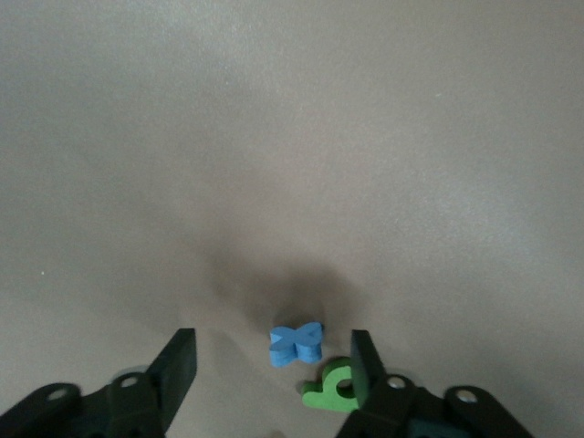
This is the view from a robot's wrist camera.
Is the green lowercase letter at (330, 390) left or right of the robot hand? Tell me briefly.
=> Should be right.
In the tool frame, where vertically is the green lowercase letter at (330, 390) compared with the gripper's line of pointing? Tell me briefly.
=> About 0.6 inches down.
